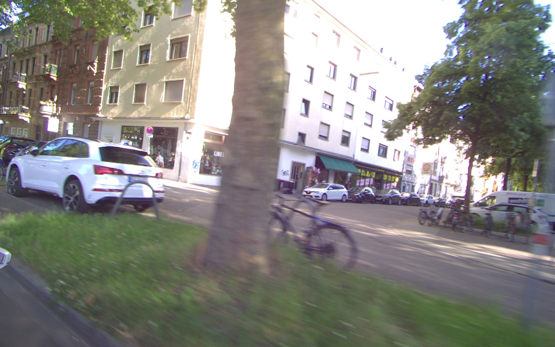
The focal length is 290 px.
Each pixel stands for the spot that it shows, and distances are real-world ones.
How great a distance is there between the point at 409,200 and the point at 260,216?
32.5m

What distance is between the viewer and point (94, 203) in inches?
225

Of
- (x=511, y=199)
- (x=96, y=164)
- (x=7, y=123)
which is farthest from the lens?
(x=7, y=123)

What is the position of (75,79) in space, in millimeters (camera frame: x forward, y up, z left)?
(27422, 9381, 19558)

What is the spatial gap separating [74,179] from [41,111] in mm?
30718

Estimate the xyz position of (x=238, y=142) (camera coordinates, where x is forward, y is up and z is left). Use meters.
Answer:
(3.00, 0.39, 0.43)

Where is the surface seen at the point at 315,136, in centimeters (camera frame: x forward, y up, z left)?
(2681, 406, -345)

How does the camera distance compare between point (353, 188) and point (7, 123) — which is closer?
point (353, 188)

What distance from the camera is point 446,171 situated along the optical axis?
53204mm

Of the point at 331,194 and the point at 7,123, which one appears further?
the point at 7,123

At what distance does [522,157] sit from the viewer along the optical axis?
24625 mm

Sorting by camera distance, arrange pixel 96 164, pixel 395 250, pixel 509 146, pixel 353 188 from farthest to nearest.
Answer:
pixel 353 188 > pixel 509 146 > pixel 395 250 > pixel 96 164

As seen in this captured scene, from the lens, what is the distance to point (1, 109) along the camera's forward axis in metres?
34.8

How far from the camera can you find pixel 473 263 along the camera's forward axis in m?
7.15

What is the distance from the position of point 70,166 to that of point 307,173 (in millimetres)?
20993

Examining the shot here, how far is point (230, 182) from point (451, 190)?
6345cm

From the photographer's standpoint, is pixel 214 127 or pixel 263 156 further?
pixel 214 127

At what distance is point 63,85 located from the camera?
28722mm

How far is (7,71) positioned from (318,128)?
4123cm

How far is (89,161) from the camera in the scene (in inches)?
234

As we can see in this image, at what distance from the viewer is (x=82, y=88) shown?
1049 inches

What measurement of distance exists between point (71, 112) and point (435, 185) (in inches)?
2086

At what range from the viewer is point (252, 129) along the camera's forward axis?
2.93 m
